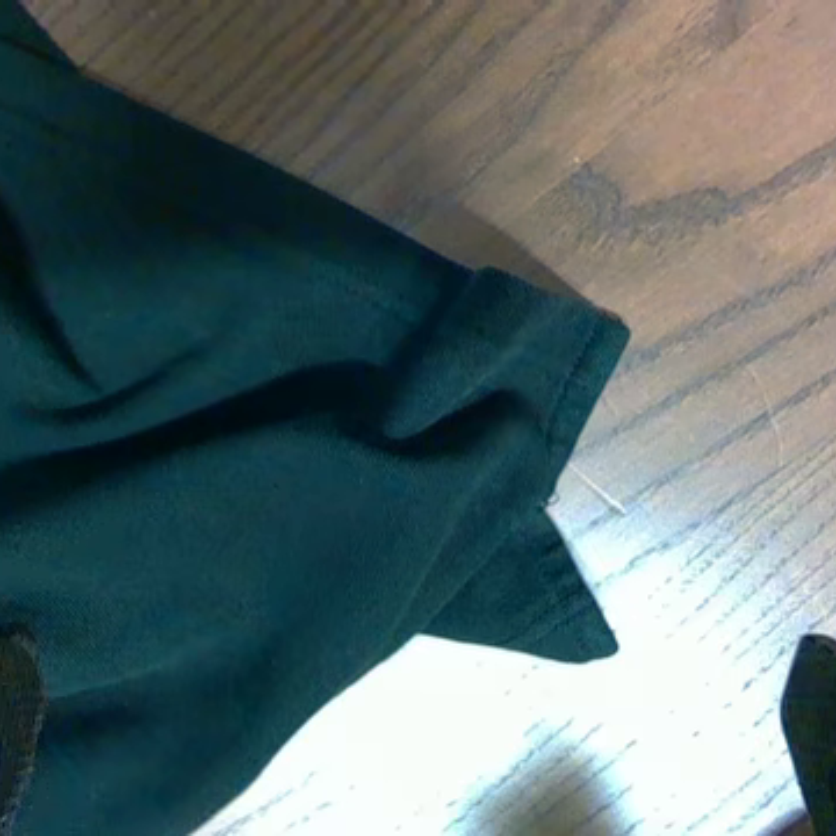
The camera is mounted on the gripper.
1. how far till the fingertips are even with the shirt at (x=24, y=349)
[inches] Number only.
4.3
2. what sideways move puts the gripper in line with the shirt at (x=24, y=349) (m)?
left by 0.100
